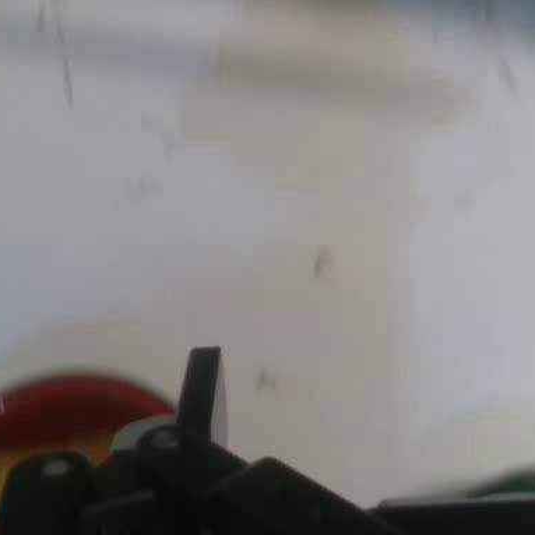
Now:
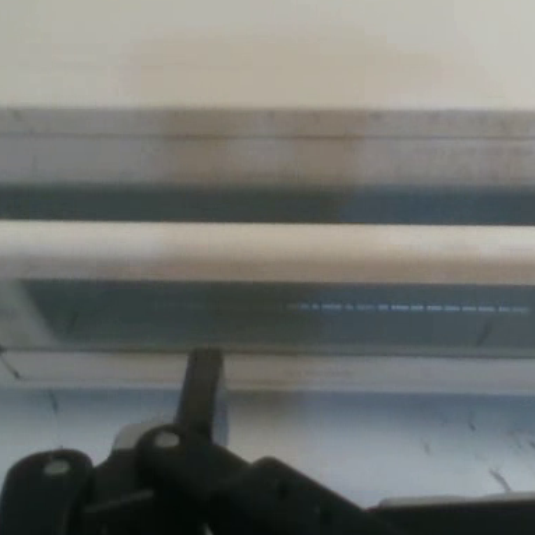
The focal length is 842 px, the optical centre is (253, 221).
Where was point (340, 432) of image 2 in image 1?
[348, 10]
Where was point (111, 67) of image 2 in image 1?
out of view
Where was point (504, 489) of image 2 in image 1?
[510, 81]
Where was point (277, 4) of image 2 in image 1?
out of view
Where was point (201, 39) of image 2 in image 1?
out of view
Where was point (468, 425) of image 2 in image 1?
[485, 19]
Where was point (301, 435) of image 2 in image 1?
[307, 8]
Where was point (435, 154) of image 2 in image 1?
out of view
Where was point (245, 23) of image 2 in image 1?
out of view
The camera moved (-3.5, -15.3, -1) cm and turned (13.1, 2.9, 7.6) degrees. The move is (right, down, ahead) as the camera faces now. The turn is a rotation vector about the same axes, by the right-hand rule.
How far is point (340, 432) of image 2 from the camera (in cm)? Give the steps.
Same point in image 1: (348, 10)
Lens distortion: small
With the camera's turn undone = (348, 10) rotated by (-13.1, -2.9, -7.6) degrees = (288, 199)
Shift in y = 199 - 432 = -233 px
Pixels from centre = 199 - 221 = -22 px
Depth = (focal length * move down - pixels from centre * move ahead) / shift = (842 * (-15.3) - (-22) * (-1)) / (-233) = (-12882.6 - 22) / (-233) = -12904.6 / (-233) = 55.4 cm
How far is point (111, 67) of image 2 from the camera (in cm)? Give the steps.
Same point in image 1: out of view, so can't triangulate
Depth: about 32.9 cm
